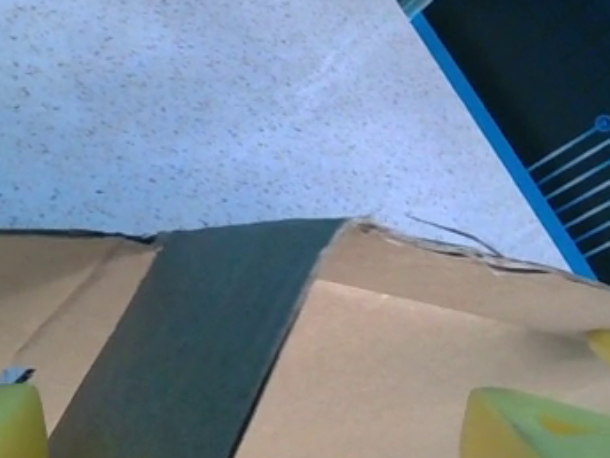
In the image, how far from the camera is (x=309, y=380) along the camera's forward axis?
0.680ft

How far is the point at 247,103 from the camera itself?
51.2cm

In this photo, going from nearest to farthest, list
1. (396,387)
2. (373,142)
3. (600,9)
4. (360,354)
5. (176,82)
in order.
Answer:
(360,354)
(396,387)
(176,82)
(373,142)
(600,9)

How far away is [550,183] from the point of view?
0.79 m

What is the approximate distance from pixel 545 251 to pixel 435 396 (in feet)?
1.69

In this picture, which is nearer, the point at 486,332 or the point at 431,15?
the point at 486,332

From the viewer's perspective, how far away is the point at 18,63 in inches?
15.23

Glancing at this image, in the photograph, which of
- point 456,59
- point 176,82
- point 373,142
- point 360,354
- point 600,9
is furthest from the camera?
point 456,59

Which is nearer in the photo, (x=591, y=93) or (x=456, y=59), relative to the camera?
(x=591, y=93)

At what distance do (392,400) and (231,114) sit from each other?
30.4cm

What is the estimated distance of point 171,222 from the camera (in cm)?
40.9

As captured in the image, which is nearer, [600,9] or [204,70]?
[204,70]

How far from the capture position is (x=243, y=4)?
57.5cm

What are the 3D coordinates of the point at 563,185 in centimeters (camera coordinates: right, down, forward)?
(28.1, -4.9, 78.1)

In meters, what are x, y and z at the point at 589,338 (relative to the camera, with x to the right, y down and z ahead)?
(0.078, 0.030, 0.202)

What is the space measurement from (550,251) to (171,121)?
0.44 m

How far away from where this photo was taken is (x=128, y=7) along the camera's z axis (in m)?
0.47

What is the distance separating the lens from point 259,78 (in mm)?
539

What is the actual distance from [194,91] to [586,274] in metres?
0.49

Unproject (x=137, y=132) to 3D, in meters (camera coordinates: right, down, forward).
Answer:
(-0.106, -0.061, 0.424)

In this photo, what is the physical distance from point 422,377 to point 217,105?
0.32 m

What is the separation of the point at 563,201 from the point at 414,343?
644mm

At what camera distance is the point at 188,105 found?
0.47m
